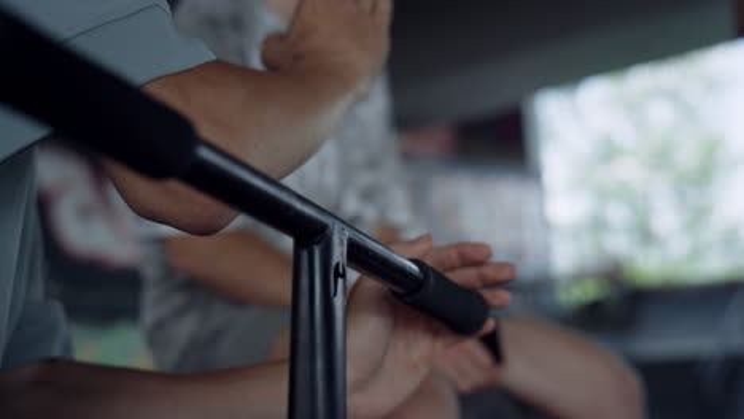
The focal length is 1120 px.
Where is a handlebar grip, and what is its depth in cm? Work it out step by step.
Position in the image: (447, 302)
Edge pixels: (410, 261), (484, 322)
Apparent span = √((484 - 410)² + (322 - 261)²) = 96 px
Actual span ≈ 9.5 cm
Distance from the camera = focal length × actual span / apparent span = 1120 × 9.5 / 96 = 110.8 cm
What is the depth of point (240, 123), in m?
1.05
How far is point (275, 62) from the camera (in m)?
1.18
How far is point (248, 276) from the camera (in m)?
1.44
